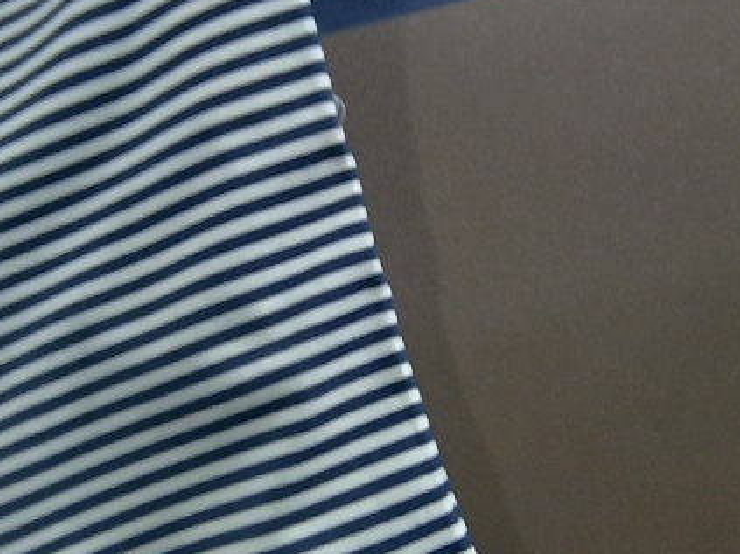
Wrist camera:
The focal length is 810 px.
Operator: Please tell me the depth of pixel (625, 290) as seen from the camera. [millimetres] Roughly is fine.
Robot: 186 mm
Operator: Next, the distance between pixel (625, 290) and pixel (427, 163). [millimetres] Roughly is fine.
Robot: 55 mm
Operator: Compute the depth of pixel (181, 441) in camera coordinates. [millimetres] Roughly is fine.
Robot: 194 mm
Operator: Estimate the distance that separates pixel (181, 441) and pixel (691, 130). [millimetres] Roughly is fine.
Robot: 140 mm
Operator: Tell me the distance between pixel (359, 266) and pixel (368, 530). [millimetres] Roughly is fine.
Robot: 60 mm
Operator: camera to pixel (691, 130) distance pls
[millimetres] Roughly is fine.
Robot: 185 mm
